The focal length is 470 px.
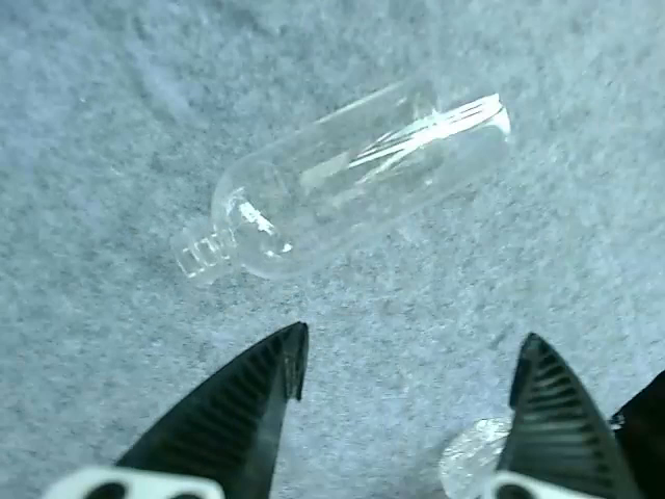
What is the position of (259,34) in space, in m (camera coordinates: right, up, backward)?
(-0.025, 0.064, -0.141)

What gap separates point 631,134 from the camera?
223 millimetres

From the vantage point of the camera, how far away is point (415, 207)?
19.3 centimetres

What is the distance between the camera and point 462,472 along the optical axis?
0.286 meters

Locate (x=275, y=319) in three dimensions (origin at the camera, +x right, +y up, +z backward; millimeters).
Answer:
(-28, -29, -193)

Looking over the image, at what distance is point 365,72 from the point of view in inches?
6.25

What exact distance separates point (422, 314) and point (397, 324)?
13mm

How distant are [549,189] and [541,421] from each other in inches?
6.03

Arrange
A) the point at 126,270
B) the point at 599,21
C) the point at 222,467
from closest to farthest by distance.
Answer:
the point at 222,467 → the point at 126,270 → the point at 599,21

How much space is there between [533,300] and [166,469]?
21.9cm

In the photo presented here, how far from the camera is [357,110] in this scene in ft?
0.539

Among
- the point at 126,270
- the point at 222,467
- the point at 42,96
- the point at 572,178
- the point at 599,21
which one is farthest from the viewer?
the point at 572,178

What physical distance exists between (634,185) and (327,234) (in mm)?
167

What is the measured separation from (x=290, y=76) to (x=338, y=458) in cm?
19.5

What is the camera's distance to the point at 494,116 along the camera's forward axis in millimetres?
187

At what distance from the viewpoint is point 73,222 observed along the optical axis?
14.5 centimetres

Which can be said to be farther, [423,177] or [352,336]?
[352,336]

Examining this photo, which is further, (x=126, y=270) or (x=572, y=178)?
(x=572, y=178)

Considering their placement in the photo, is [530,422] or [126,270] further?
[126,270]

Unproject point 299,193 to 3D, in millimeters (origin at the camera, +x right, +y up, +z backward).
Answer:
(-16, 20, -170)

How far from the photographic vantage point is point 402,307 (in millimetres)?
217

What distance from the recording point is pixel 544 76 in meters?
0.188

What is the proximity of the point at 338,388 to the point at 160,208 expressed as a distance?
0.122 metres
